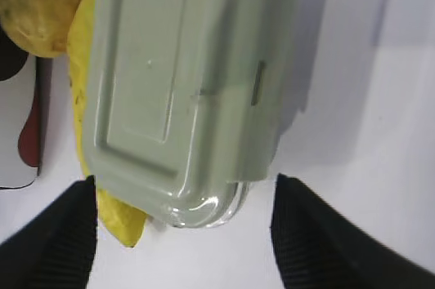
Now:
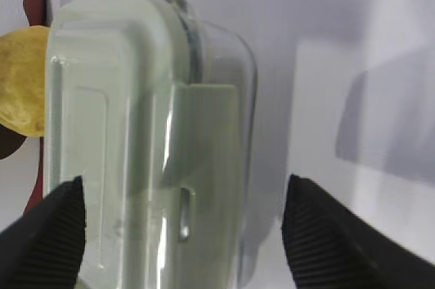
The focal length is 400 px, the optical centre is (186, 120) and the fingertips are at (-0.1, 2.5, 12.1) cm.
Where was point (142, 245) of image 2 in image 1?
[217, 110]
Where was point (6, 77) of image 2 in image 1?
out of view
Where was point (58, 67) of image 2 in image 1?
out of view
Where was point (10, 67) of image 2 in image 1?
out of view
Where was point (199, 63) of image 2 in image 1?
out of view
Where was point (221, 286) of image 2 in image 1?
[270, 149]
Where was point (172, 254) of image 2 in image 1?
[246, 114]
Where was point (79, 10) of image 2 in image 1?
out of view
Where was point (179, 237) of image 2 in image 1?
[253, 100]
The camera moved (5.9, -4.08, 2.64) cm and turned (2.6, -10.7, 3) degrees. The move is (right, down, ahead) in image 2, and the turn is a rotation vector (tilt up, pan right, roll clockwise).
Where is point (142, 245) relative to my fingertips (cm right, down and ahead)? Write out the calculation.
In image 1: (217, 110)
Lens distortion: small
Without the rotation = (217, 110) rotated by (-2.6, 10.7, -3) degrees = (294, 125)
Shift in x = 294 − 142 = 152 px
Pixels from centre = 294 − 186 = 108 px
Depth = (focal length × move right − pixels from centre × move ahead) / shift = (400 × 5.9 − 108 × 2.64) / 152 = (2360 − 285.12) / 152 = 2074.88 / 152 = 13.7 cm
Right of the camera = (x − centre x) × depth / focal length = (142 − 186) × 13.7 / 400 = -1.5 cm
Down from the camera = (y − centre y) × depth / focal length = (245 − 120) × 13.7 / 400 = 4.3 cm
Offset = (right, down, depth) − fingertips = (-1.5, 4.3, 13.7) − (-0.1, 2.5, 12.1) = (-1.4, 1.8, 1.6) cm
Is that point where the fingertips would close? no
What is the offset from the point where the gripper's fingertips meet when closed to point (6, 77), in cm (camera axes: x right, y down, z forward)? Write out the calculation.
In image 1: out of view, so can't triangulate
Depth by eye ≈ 25.4 cm
Right of the camera = (x − centre x) × depth / focal length = (6 − 186) × 25.4 / 400 = -11.4 cm
Down from the camera = (y − centre y) × depth / focal length = (77 − 120) × 25.4 / 400 = -2.7 cm
Offset = (right, down, depth) − fingertips = (-11.4, -2.7, 25.4) − (-0.1, 2.5, 12.1) = (-11.3, -5.2, 13.3) cm
Is that point where the fingertips would close? no
